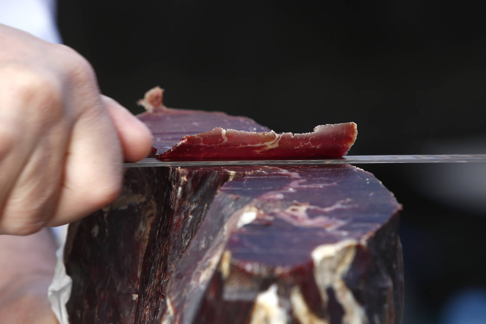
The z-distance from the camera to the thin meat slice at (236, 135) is 263 mm.
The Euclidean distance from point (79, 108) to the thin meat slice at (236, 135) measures 66 mm.
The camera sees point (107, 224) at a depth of 296 mm.
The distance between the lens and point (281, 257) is 186 mm.
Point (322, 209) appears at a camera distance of 212 mm.
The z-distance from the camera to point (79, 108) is 221 mm.
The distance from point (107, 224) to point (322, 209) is 119 mm.
